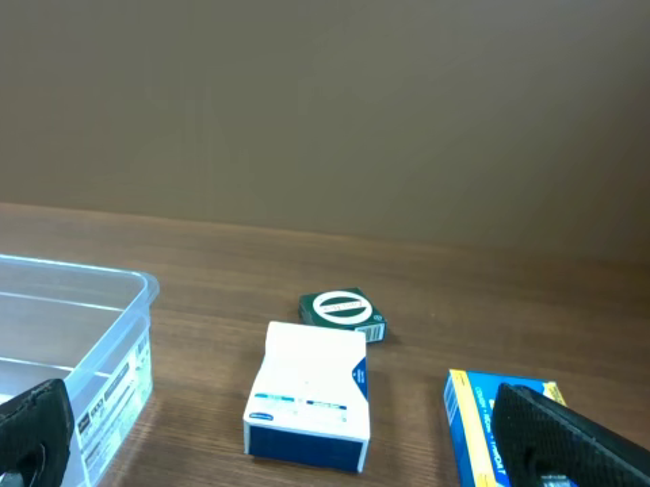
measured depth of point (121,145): 0.60 m.
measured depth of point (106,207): 0.65 m.
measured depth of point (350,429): 0.28 m.
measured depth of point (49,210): 0.65 m.
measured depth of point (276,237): 0.61 m.
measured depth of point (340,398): 0.31 m.
